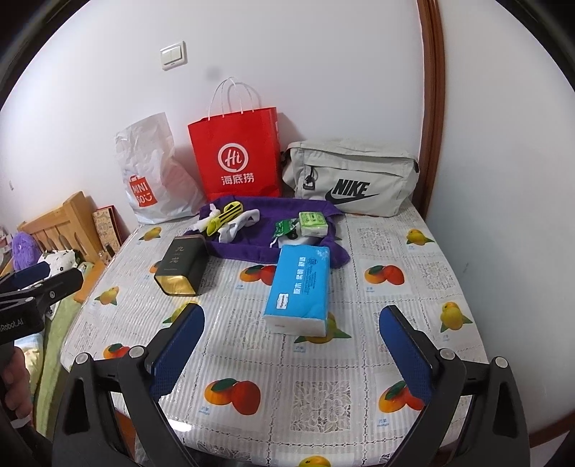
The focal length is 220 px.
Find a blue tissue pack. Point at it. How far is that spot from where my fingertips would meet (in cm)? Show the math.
Where the fingertips would meet: at (293, 305), depth ~ 12.9 cm
Blue tissue pack: at (296, 308), depth ~ 30.2 cm
Ahead = object depth - fingertip depth = 30.2 - 12.9 = 17.3 cm
Right of the fingertips ~ 0.5 cm
Down from the fingertips ~ 5.4 cm
Straight-line distance = sqrt(ahead**2 + right**2 + down**2) = sqrt(17.3**2 + 0.5**2 + 5.4**2) = 18.1 cm
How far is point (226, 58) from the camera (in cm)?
45.8
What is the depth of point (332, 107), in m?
0.564
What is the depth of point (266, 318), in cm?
30.8
